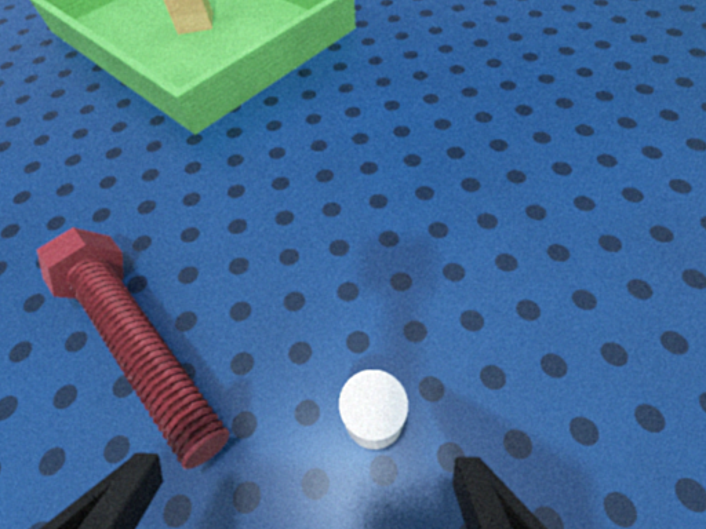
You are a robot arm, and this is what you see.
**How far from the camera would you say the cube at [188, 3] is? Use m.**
0.310

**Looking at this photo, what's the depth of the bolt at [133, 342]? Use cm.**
15.7

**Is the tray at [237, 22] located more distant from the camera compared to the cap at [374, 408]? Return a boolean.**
True

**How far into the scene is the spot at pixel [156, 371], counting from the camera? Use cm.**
15.0

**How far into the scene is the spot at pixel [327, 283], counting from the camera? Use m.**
0.195

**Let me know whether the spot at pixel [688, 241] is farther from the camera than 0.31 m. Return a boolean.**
False

